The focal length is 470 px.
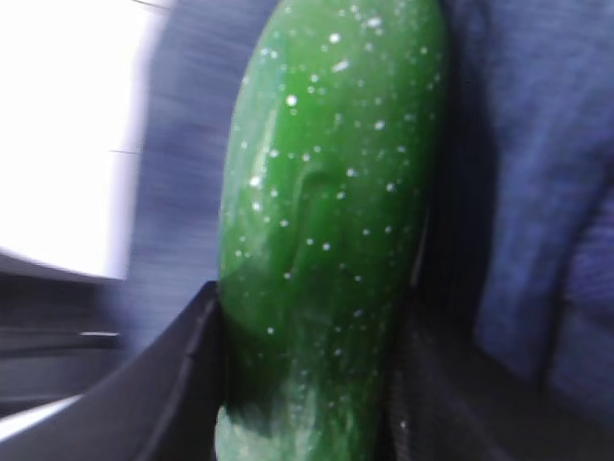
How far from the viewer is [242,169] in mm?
88

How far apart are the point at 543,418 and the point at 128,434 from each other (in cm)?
5.5

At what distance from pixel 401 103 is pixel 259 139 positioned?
2.5cm

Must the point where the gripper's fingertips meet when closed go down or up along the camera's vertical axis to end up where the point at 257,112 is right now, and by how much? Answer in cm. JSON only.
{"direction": "up", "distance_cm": 4.3}

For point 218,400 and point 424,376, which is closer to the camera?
point 424,376

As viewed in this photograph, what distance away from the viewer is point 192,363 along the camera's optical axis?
0.263 feet

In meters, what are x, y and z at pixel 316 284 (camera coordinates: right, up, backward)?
(0.001, -0.013, -0.087)

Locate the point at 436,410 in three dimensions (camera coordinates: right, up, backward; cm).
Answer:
(2.0, -3.1, -7.4)

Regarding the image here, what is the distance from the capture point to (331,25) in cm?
7.9

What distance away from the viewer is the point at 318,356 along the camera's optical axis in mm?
92

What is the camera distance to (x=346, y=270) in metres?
0.09

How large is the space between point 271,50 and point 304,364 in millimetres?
59

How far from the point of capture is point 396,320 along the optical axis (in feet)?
0.32

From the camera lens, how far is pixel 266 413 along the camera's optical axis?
0.10m

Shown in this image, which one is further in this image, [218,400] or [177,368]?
[218,400]

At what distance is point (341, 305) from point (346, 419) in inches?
1.02

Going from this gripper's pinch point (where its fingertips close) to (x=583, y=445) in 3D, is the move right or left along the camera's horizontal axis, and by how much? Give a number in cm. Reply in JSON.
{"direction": "right", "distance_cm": 3.4}

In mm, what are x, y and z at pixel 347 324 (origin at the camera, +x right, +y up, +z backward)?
(7, -21, -90)

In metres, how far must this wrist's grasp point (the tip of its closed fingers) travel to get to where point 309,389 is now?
0.03

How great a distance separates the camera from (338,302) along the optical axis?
0.290 ft

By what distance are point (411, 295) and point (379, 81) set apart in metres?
0.05

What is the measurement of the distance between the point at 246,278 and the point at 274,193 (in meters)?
0.02

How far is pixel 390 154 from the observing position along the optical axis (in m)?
0.08

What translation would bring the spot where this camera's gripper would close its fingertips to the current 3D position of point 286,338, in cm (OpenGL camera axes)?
(-0.3, 0.1, 3.0)

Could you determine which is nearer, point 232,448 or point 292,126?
point 292,126
